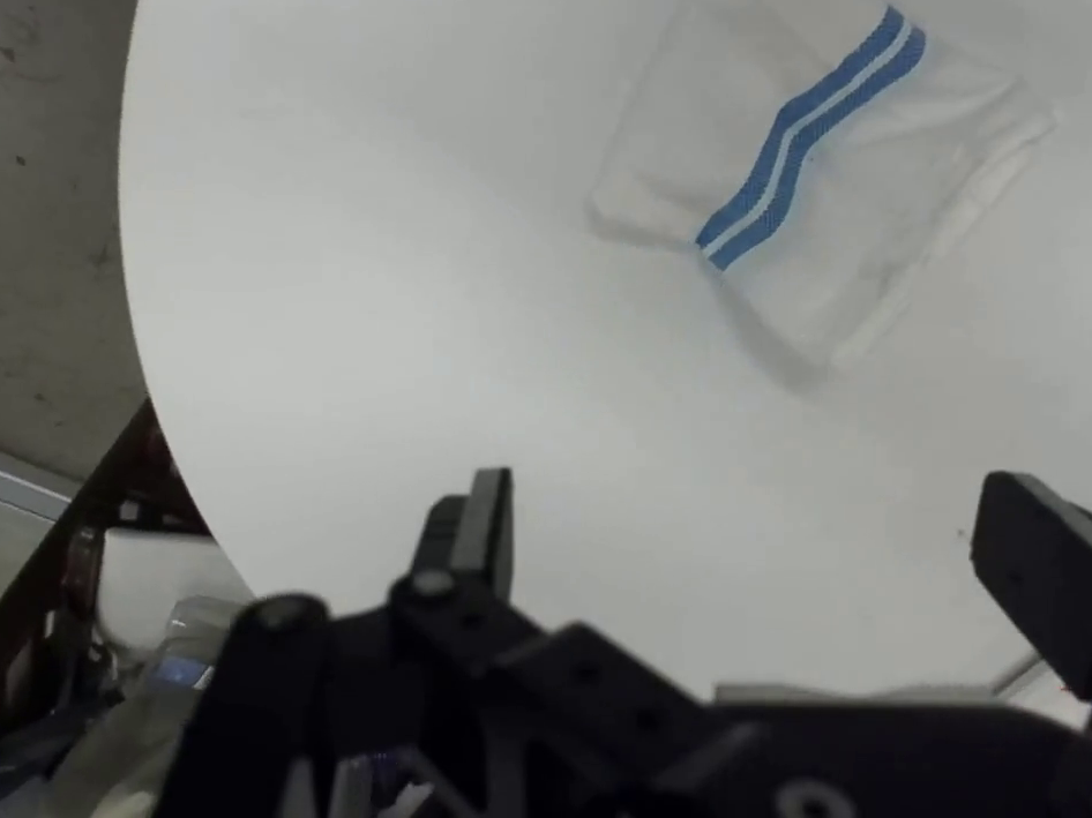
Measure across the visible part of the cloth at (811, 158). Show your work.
Actual size ~ 15.6 cm
Opposite edges: (658, 48), (941, 251)
Size in pixels = sqrt((941 - 658)**2 + (251 - 48)**2) = 348 px
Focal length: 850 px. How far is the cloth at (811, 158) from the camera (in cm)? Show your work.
Depth = focal length * actual size / size in pixels = 850 * 15.6 / 348 = 38.1 cm
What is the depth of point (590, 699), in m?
0.09
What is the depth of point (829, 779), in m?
0.07
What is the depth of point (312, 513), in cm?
53.0
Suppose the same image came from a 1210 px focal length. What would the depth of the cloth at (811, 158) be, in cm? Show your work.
Depth = focal length * actual size / size in pixels = 1210 * 15.6 / 348 = 54.2 cm
